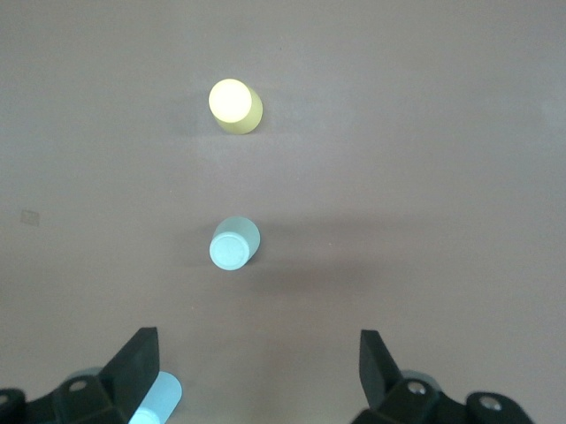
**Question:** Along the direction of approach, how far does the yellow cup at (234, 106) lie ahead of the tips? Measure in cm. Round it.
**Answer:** 31 cm.

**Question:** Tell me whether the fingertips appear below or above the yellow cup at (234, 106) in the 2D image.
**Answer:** Below.

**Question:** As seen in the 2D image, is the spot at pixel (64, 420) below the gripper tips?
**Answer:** Yes.

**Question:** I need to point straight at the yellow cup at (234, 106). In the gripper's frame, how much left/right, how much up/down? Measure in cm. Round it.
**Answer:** 5 cm left, 17 cm up.

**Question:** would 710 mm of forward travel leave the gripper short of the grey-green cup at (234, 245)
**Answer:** No.

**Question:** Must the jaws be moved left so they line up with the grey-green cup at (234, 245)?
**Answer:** Yes.

